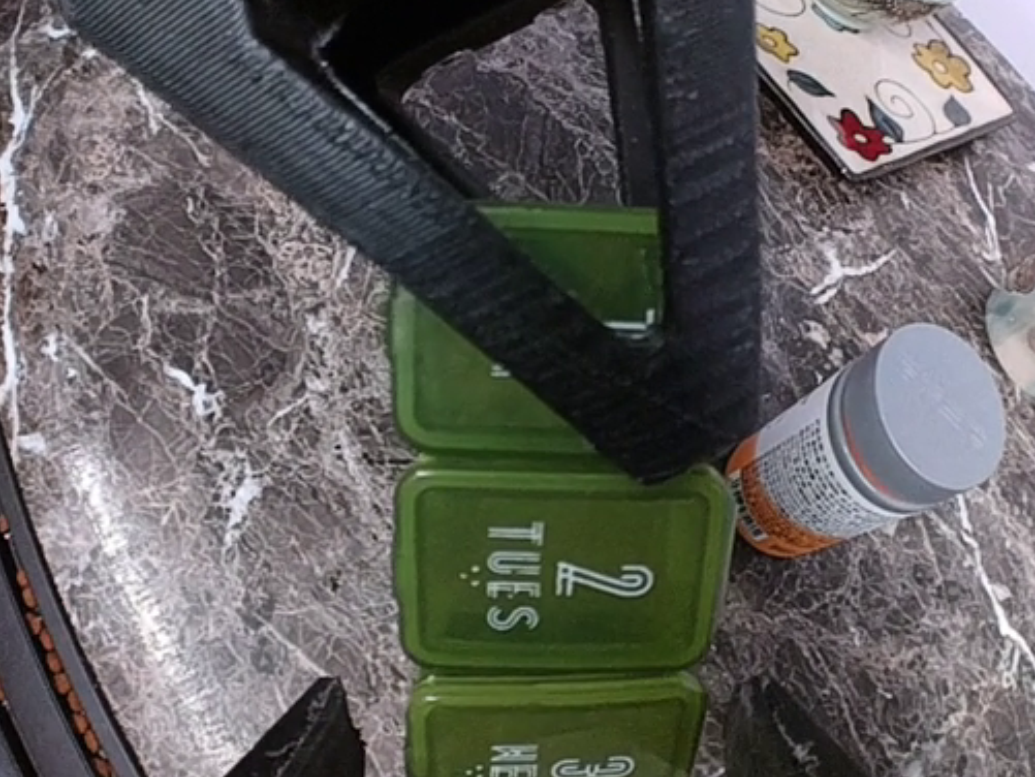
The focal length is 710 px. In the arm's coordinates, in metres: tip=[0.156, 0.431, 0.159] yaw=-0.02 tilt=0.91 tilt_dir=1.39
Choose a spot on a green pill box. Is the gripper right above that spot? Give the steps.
Green pill box: pixel (527, 755)
Going straight down, the gripper lands at: (545, 714)
Offset right in the image ≈ -0.004 m
Offset up in the image ≈ -0.005 m
Image right, in the arm's axes = (cos(yaw), sin(yaw)) = (cos(-0.02), sin(-0.02)) = (1.000, -0.020)
Image up, in the arm's axes = (-sin(yaw), cos(yaw)) = (0.020, 1.000)
Move = offset right * image right + offset up * image up = -0.004 * (1.000, -0.020) + (-0.005) * (0.020, 1.000) = (-0.004, -0.005) m
Target = tip + move = (0.156, 0.431) + (-0.004, -0.005) = (0.152, 0.426) m
Length of the move = sqrt((-0.004)^2 + (-0.005)^2) = 0.006 m
Lined up (within 0.02 m)? 0.006 < 0.02, so yes
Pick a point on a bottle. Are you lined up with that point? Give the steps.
Bottle: pixel (899, 434)
Going straight down, the gripper lands at: (545, 714)
Offset right in the image ≈ 0.103 m
Offset up in the image ≈ 0.061 m
Image right, in the arm's axes = (cos(yaw), sin(yaw)) = (cos(-0.02), sin(-0.02)) = (1.000, -0.020)
Image up, in the arm's axes = (-sin(yaw), cos(yaw)) = (0.020, 1.000)
Move = offset right * image right + offset up * image up = 0.103 * (1.000, -0.020) + 0.061 * (0.020, 1.000) = (0.104, 0.059) m
Target = tip + move = (0.156, 0.431) + (0.104, 0.059) = (0.260, 0.490) m
Length of the move = sqrt(0.104^2 + 0.059^2) = 0.120 m
Lined up (within 0.02 m)? 0.120 >= 0.02, so no
